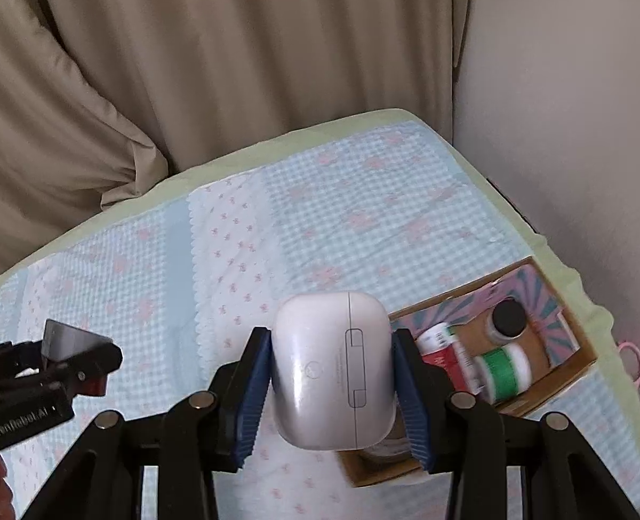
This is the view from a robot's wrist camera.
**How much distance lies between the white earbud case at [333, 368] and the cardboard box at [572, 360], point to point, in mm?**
363 millimeters.

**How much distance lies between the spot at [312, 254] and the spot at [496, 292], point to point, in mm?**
286 millimeters.

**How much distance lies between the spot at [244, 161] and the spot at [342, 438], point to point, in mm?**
697 millimeters.

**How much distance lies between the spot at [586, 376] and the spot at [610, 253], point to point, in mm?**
275 millimeters.

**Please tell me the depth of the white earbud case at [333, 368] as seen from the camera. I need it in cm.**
11 centimeters.

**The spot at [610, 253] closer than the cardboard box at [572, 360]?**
No.

